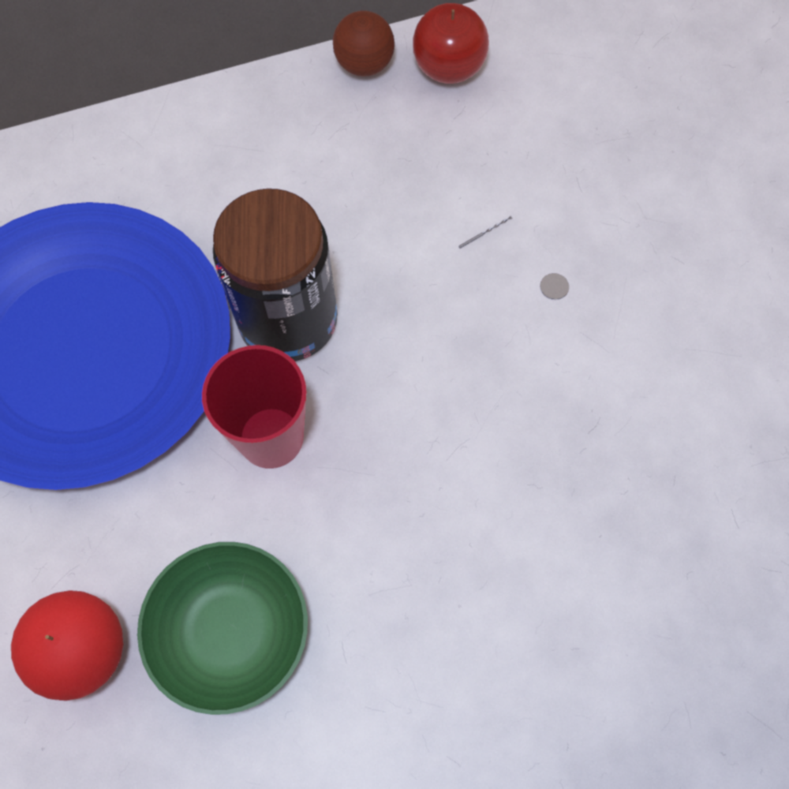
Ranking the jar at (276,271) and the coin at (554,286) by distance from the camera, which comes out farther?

coin

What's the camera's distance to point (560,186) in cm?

88.6

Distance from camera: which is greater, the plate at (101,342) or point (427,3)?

point (427,3)

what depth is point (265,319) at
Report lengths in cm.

74.3

